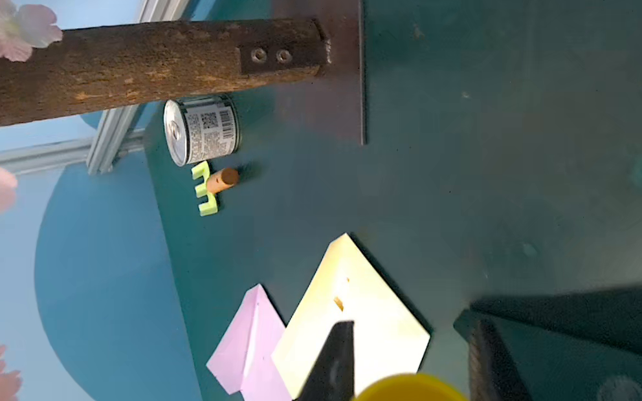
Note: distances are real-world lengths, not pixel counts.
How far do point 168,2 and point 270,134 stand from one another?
0.545ft

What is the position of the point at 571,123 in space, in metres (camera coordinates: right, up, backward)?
(0.132, 0.036, -0.207)

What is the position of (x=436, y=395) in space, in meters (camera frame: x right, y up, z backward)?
(0.019, -0.028, -0.073)

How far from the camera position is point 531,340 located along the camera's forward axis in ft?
0.848

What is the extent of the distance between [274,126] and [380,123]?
175 mm

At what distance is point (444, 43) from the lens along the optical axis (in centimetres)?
26.2

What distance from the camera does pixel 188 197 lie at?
0.782m

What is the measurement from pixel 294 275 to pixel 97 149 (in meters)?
0.500

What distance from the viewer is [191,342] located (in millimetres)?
926

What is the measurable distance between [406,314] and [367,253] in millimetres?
56

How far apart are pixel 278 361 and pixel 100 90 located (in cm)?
40.5

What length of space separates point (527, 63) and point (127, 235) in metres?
0.864

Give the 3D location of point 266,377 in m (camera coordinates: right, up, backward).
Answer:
(-0.060, -0.204, -0.640)

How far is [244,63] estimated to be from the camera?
12.57 inches

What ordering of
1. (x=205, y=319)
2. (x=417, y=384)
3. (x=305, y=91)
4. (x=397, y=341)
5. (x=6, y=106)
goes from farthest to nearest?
(x=205, y=319)
(x=305, y=91)
(x=397, y=341)
(x=6, y=106)
(x=417, y=384)

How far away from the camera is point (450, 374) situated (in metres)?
0.339

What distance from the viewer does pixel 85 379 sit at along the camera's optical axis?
884 mm

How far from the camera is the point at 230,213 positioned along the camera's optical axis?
63.9cm

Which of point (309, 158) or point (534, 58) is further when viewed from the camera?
point (309, 158)

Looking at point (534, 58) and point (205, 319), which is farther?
point (205, 319)

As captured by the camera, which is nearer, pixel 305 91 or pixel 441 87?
pixel 441 87

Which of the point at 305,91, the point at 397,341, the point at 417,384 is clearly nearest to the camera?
the point at 417,384

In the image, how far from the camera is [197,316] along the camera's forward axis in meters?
0.864
